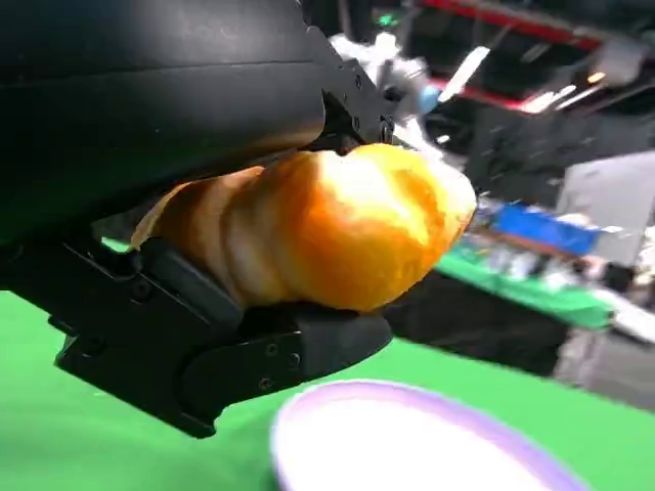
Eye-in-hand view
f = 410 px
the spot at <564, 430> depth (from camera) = 353 mm
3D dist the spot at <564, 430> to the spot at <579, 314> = 657 mm
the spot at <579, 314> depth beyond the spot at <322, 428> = 652 mm
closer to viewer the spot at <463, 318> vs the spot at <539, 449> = the spot at <539, 449>
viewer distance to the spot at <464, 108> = 5030 mm
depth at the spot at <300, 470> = 211 mm
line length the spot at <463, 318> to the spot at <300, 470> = 880 mm
